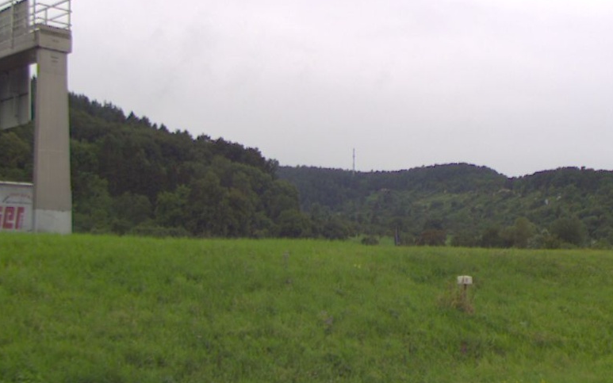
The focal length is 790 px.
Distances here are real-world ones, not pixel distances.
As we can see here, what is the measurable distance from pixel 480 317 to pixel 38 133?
1445 cm

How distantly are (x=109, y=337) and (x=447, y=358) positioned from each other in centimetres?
506

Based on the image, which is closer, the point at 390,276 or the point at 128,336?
the point at 128,336

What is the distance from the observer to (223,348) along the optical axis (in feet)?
33.2

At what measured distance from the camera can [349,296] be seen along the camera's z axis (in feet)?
47.7

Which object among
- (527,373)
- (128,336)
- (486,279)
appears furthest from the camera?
(486,279)

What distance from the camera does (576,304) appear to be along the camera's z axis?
57.7 ft

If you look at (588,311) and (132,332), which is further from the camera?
(588,311)

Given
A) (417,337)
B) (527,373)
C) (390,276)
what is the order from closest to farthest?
1. (527,373)
2. (417,337)
3. (390,276)

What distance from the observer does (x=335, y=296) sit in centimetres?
1338

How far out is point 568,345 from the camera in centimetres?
1397

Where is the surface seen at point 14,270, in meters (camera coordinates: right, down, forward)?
(-4.40, 1.16, 11.84)

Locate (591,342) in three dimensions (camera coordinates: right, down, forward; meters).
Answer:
(5.37, 2.73, 14.57)

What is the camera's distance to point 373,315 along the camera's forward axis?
12.8 metres

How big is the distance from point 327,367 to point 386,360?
1.16m

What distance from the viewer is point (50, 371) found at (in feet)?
27.8

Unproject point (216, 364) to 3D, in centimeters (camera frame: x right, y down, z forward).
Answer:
(-111, 207, 968)

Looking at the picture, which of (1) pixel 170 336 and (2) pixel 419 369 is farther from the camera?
(2) pixel 419 369

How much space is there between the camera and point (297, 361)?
10086mm

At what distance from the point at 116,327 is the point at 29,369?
1802mm

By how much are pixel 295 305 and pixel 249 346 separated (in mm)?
2801

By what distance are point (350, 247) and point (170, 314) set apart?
33.6ft

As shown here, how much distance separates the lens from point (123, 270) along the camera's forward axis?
43.3 ft
